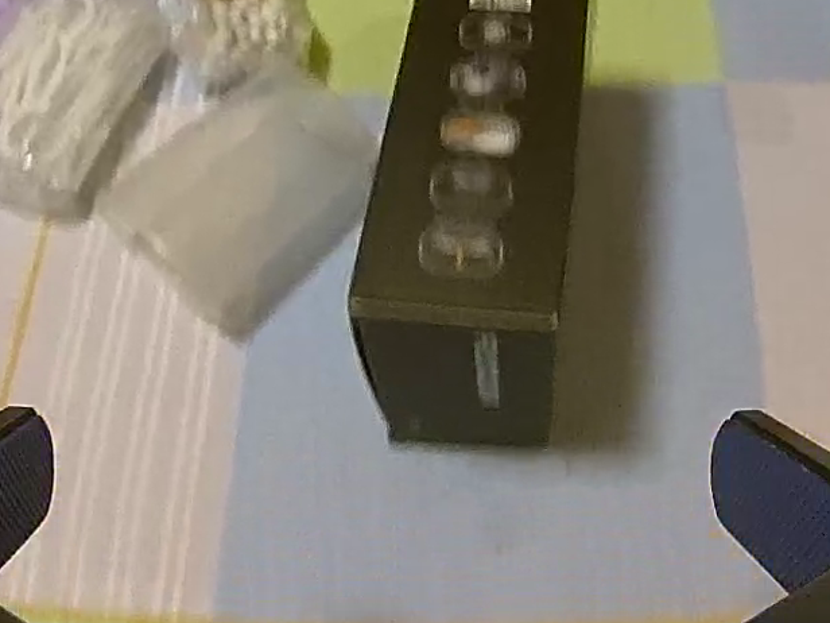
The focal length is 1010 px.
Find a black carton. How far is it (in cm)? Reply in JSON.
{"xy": [456, 293], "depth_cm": 20.3}
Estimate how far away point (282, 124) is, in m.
0.31
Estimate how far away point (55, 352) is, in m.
0.29
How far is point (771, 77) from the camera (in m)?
0.32
